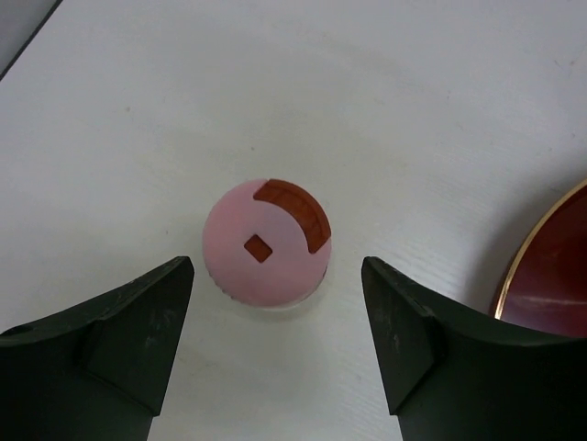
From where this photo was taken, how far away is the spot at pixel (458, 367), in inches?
2.7

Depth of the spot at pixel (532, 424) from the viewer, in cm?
5.3

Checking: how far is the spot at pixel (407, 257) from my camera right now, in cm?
23.1

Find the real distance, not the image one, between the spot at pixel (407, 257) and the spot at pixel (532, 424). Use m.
0.183

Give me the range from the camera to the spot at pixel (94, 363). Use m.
0.076

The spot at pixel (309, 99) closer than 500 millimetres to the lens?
yes

